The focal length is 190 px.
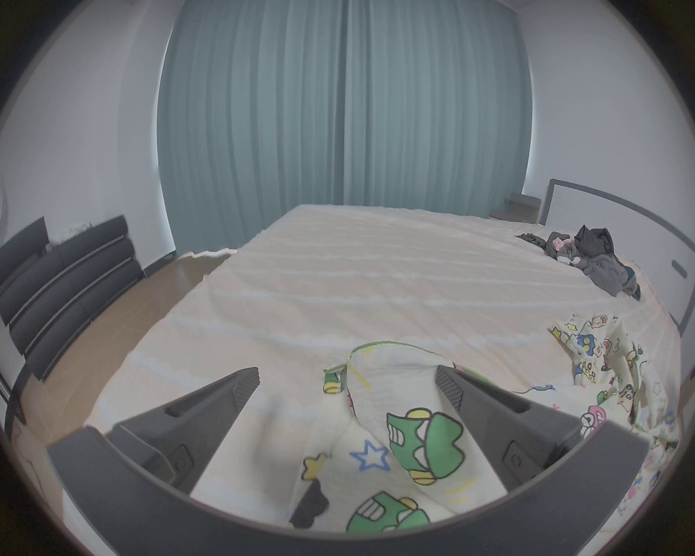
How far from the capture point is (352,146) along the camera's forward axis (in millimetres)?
1119

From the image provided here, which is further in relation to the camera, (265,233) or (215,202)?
(215,202)

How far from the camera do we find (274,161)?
1.172 meters

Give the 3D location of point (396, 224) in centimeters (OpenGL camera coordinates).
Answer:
(18.7, 20.2, -67.8)

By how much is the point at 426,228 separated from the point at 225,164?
59.62 inches

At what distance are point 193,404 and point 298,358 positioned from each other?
0.135m

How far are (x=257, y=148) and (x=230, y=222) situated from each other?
0.653 meters

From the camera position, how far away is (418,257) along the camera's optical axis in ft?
1.323

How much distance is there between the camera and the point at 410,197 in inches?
50.72

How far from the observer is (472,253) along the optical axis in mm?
441

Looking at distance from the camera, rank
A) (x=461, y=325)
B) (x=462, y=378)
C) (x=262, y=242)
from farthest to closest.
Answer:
(x=262, y=242), (x=461, y=325), (x=462, y=378)

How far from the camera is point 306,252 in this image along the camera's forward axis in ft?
1.366

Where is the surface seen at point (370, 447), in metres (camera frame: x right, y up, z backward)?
(0.017, -0.121, -0.104)

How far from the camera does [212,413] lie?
0.162 ft

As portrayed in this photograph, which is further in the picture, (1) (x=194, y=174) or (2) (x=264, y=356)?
(1) (x=194, y=174)

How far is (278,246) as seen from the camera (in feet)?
1.499

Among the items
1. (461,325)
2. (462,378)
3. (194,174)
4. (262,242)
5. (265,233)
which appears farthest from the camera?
(194,174)

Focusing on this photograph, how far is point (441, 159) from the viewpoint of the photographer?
1.156 meters

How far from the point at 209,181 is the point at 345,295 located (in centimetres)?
167.7

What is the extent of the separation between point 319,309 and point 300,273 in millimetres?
111

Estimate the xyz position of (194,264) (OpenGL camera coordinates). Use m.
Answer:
(-1.322, 0.119, -1.349)

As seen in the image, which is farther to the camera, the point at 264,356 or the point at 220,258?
the point at 220,258

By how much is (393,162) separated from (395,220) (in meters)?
0.759
